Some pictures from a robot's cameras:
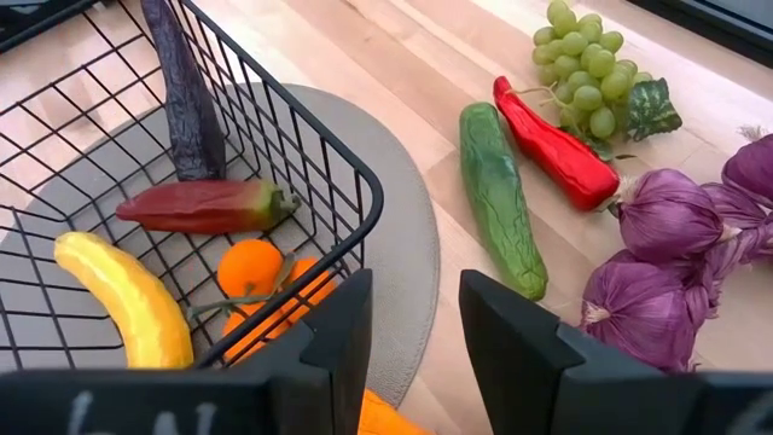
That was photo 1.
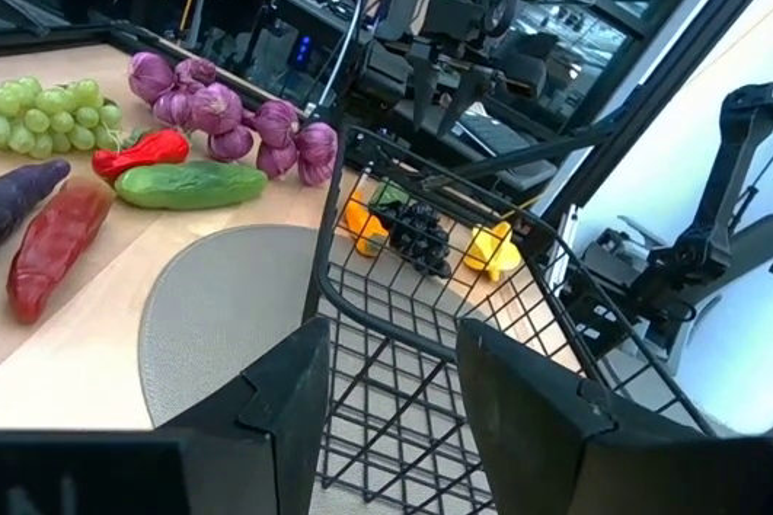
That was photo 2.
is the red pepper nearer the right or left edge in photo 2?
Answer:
Left
